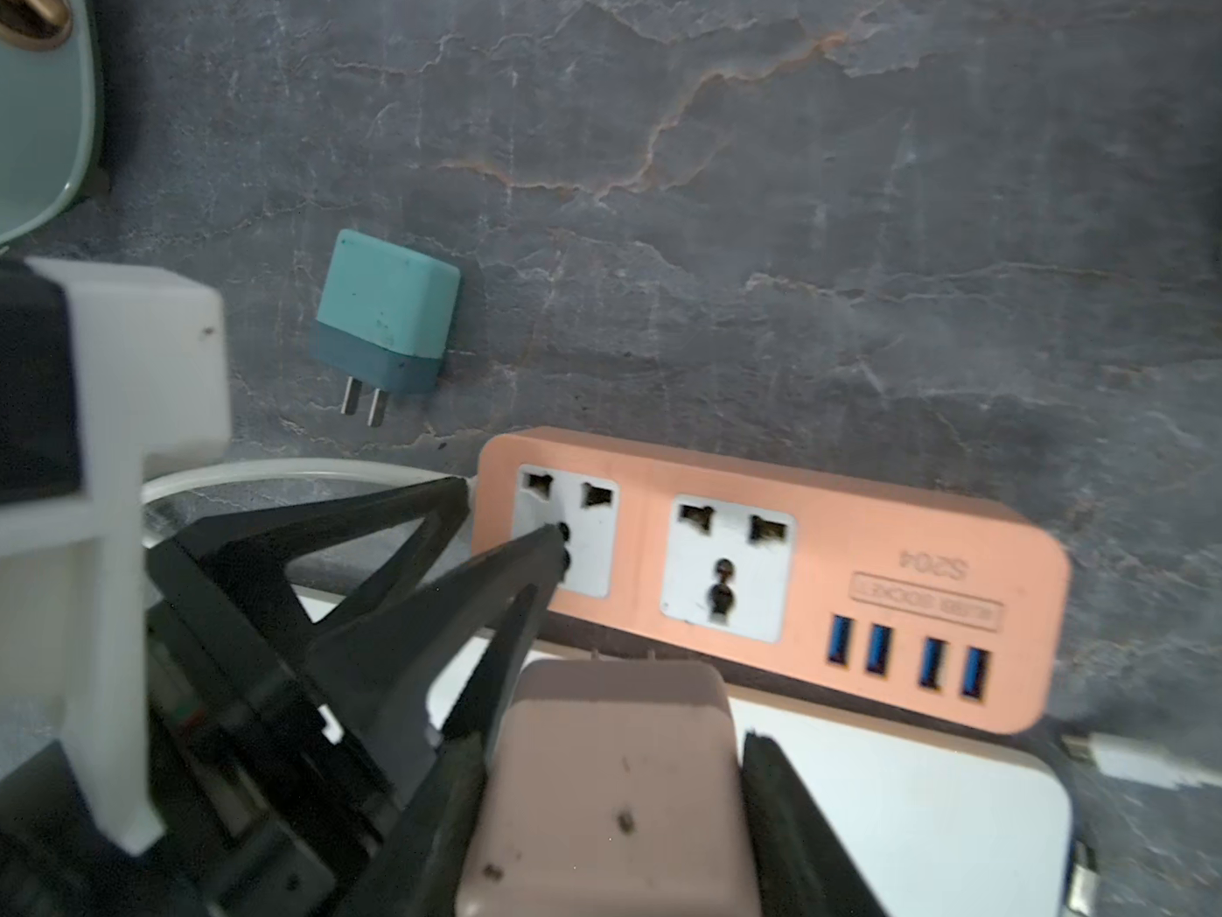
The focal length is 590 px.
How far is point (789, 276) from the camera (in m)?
0.18
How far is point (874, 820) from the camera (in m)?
0.17
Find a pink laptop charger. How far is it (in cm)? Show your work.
Location: (603, 801)
Opposite edges: (480, 809), (743, 809)
Size in the image = 743 - 480 = 263 px
True size ≈ 3.8 cm
Distance from the camera = focal length × true size / size in the image = 590 × 3.8 / 263 = 8.5 cm
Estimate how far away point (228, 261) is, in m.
0.26
